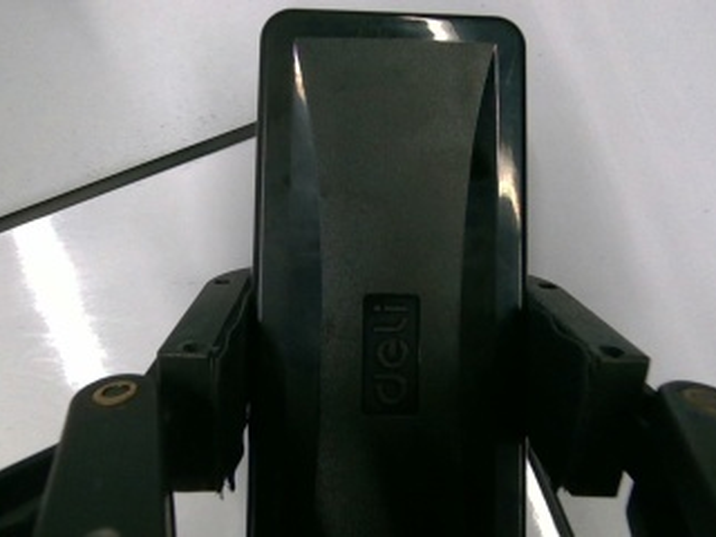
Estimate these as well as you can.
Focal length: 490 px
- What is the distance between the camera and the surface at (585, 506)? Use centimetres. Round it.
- Maybe 12 cm.
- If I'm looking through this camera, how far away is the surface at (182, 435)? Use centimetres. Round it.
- Around 6 cm.
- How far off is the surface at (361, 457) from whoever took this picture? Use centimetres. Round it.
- Its depth is about 8 cm.
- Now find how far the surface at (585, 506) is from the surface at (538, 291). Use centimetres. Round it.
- Estimated: 7 cm.
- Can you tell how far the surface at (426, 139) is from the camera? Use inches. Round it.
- The depth is 3 in.
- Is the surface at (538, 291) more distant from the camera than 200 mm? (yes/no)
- no
